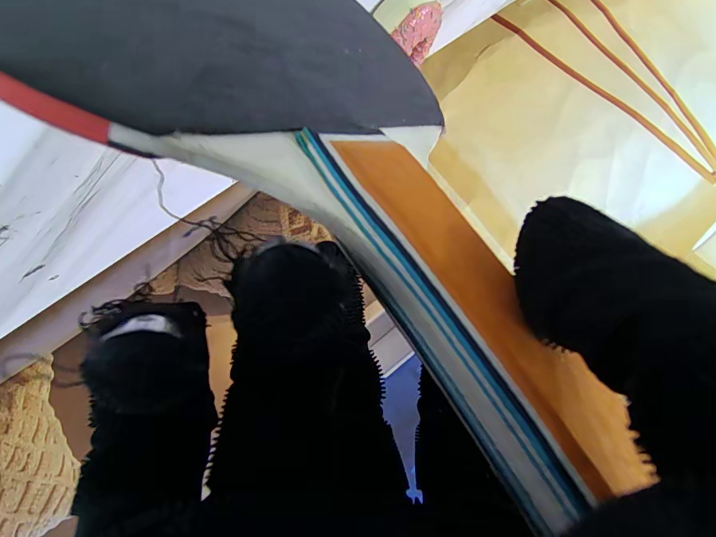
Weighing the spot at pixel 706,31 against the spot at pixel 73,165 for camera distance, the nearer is the spot at pixel 73,165.
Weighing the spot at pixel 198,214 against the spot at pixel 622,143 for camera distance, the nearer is the spot at pixel 198,214.
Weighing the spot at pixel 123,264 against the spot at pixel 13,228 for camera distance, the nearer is the spot at pixel 13,228.
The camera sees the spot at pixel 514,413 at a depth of 0.076 metres.
